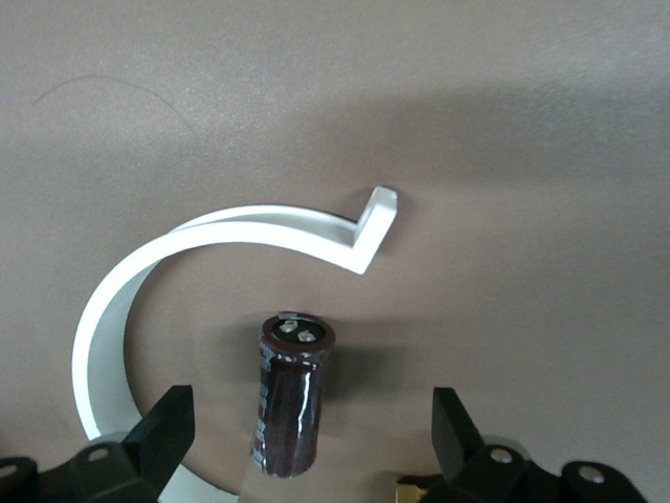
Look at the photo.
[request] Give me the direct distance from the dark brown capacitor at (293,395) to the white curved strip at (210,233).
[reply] 0.068 m.
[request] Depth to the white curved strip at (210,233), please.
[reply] 0.138 m.
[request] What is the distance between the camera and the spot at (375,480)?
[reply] 0.197 m.
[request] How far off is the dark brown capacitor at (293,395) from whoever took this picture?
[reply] 0.153 m.
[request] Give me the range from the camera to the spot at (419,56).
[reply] 0.138 m.
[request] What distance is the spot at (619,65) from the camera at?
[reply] 0.134 m.
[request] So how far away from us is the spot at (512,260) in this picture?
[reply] 0.157 m.
